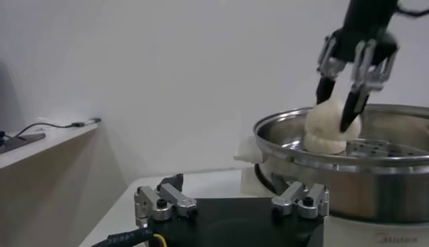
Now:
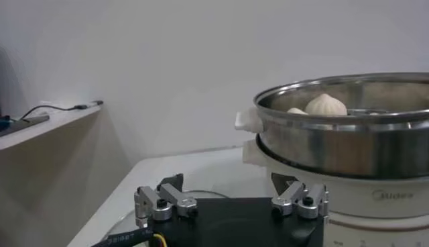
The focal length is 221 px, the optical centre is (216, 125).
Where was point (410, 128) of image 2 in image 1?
[412, 173]
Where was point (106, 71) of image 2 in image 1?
[106, 89]
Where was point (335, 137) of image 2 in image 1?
[335, 176]
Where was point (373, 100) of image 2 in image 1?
[373, 129]
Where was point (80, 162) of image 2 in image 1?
[75, 179]
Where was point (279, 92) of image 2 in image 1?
[279, 119]
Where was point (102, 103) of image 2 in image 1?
[100, 120]
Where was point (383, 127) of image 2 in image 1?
[385, 170]
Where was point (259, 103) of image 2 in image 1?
[259, 133]
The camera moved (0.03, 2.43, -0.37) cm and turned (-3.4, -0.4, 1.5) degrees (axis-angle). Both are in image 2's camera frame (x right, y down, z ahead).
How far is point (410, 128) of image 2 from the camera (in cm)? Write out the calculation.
Match in image 1: (412, 173)
Lens distortion: small
Corrected for the turn = (412, 173) rotated by (3.4, 0.4, -1.5) degrees = (414, 155)
Shift in y = 155 - 128 = 27 px
Pixels from centre = 155 - 125 = 30 px
Depth = (focal length * move down - pixels from centre * move ahead) / shift = (221 * 2.43 - 30 * (-0.37)) / 27 = (537.03 - (-11.1)) / 27 = 548.13 / 27 = 20.3 cm
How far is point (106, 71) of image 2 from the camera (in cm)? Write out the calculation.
Match in image 1: (106, 89)
Lens distortion: small
Corrected for the turn = (106, 89) rotated by (3.4, 0.4, -1.5) degrees = (106, 78)
Shift in y = 78 - 71 = 7 px, too small to triangulate
Depth ~ 68.4 cm
